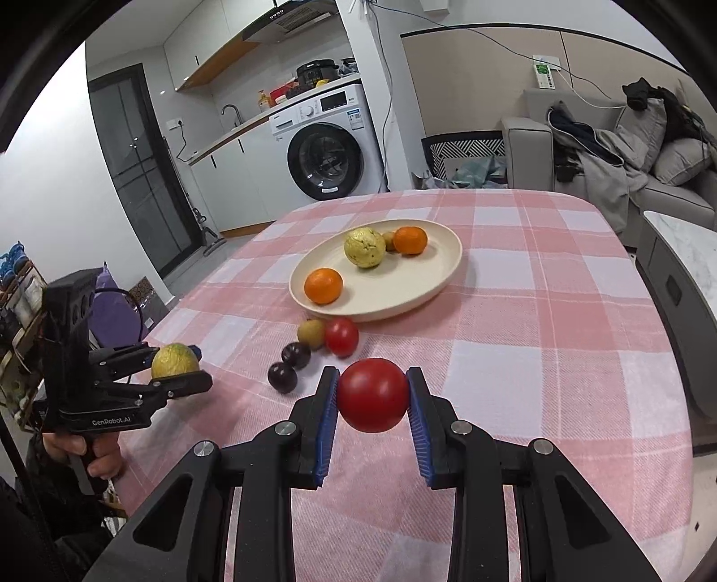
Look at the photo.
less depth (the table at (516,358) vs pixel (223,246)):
table at (516,358)
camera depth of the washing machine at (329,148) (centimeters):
146.1
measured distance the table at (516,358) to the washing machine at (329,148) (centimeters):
167.6
